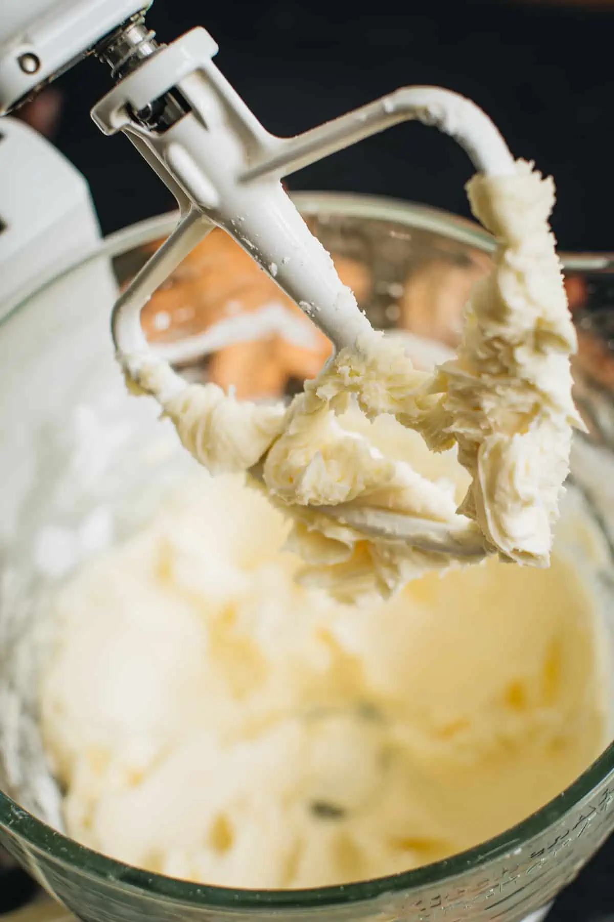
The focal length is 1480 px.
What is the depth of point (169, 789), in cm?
61.7
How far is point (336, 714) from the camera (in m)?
0.640
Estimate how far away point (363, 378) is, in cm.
46.6
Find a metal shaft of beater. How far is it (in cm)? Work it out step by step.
Position in the image: (128, 47)
Edges: (108, 64), (150, 28)
Span in pixels = sqrt((150 - 108)^2 + (64 - 28)^2) = 55 px
Actual span: about 1.6 cm
Distance from the camera = focal length * actual span / span in pixels = 1480 * 1.6 / 55 = 43.1 cm
